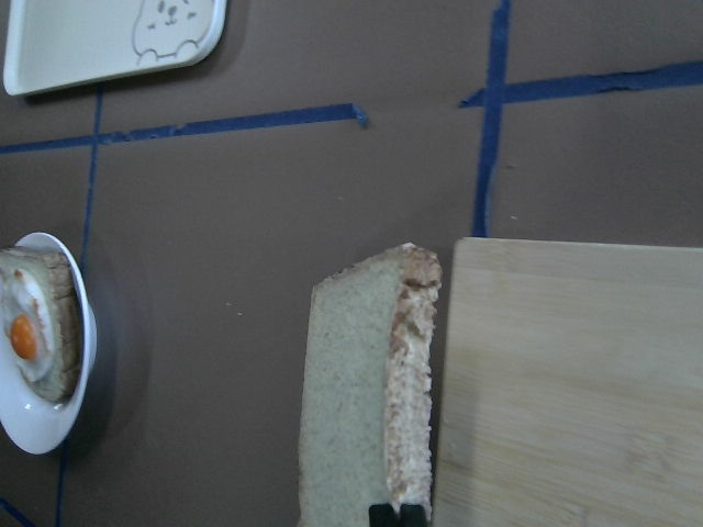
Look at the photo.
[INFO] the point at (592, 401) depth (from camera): 216 millimetres.
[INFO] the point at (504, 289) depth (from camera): 242 millimetres.
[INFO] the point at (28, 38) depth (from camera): 591 millimetres.
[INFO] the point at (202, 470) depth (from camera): 374 millimetres.
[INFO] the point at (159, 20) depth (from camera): 440 millimetres.
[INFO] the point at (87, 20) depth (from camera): 516 millimetres.
